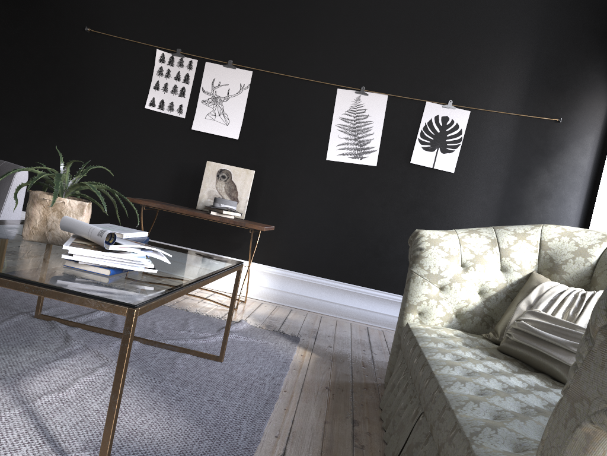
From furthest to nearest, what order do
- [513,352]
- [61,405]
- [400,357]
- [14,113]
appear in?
[14,113], [400,357], [513,352], [61,405]

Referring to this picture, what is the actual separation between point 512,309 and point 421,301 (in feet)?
1.60

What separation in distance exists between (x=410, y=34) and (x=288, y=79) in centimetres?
117

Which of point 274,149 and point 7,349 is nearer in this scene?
point 7,349

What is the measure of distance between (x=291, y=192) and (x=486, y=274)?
92.6 inches

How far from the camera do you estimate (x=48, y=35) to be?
5043mm

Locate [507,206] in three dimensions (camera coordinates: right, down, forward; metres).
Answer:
(1.84, -0.29, 4.74)

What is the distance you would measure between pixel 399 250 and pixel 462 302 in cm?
192

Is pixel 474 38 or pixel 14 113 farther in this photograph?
pixel 14 113

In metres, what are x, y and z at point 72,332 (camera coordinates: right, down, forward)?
(-1.24, 0.50, 2.81)

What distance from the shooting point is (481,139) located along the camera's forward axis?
4.74 metres

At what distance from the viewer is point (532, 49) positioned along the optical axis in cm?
467

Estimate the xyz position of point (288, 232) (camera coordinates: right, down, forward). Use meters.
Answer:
(-0.14, -0.06, 4.91)

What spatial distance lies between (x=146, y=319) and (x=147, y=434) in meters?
1.60

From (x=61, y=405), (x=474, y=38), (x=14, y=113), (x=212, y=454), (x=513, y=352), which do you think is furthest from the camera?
(x=14, y=113)

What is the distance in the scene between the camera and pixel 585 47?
463 centimetres

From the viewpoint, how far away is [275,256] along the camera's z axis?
4.93 meters

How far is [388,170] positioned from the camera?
4815 mm

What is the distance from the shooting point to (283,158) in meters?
4.89

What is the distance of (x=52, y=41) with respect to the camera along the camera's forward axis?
16.5 ft

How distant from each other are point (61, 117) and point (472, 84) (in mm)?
3863

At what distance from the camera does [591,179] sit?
15.3 ft
